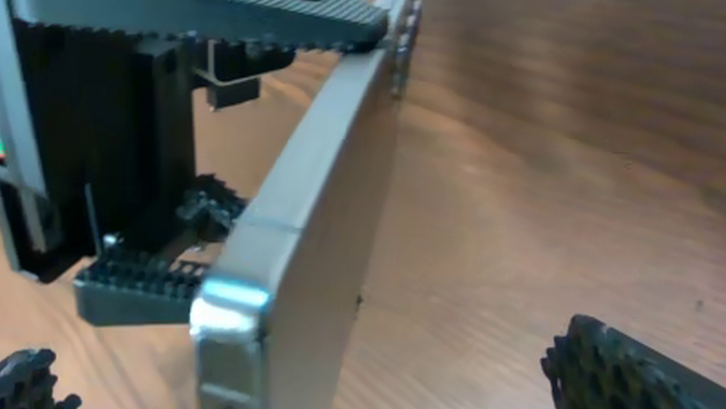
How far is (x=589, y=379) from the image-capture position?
0.290 ft

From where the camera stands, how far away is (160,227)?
7.40 inches

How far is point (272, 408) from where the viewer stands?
0.072m

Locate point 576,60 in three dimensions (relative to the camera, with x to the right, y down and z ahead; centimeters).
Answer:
(11.0, -7.6, 32.0)

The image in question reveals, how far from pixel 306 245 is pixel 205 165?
0.427 metres

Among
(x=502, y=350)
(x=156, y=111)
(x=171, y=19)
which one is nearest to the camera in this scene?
(x=171, y=19)

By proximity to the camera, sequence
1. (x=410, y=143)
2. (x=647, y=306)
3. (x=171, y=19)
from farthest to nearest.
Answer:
(x=410, y=143) → (x=647, y=306) → (x=171, y=19)

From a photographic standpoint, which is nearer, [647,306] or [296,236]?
[296,236]

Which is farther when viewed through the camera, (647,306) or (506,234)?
(506,234)

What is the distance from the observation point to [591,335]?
0.089 metres

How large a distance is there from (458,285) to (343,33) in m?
0.216

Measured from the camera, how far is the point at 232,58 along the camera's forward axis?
209 millimetres

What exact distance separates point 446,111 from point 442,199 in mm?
56

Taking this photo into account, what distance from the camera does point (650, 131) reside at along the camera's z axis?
0.287m

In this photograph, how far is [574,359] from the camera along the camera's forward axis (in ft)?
0.304

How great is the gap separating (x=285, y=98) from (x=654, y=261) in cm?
27.8

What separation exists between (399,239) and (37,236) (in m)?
0.217

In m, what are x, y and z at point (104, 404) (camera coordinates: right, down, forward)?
(-0.209, 0.162, 0.458)

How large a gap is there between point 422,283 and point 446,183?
2.26 inches

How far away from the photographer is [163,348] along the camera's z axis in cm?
43.7

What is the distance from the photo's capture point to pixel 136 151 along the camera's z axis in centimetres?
18.1

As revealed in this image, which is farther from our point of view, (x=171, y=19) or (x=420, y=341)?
(x=420, y=341)

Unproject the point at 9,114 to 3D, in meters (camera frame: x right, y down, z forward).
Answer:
(-0.084, -0.021, 0.129)
